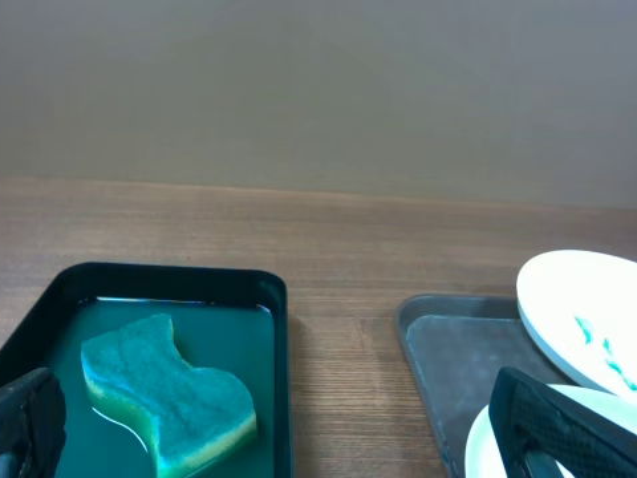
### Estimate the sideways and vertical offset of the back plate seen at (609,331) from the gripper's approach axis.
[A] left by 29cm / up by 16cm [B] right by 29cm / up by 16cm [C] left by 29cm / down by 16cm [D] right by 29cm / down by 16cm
D

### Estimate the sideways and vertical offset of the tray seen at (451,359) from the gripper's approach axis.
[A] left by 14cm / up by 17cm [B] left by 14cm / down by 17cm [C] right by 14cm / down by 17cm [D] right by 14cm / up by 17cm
C

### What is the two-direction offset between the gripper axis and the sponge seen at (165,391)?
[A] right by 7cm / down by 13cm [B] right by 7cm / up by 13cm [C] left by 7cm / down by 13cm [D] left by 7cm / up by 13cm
C

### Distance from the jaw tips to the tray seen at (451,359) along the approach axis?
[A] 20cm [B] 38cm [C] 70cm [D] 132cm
A

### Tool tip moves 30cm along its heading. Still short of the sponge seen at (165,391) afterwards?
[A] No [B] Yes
A

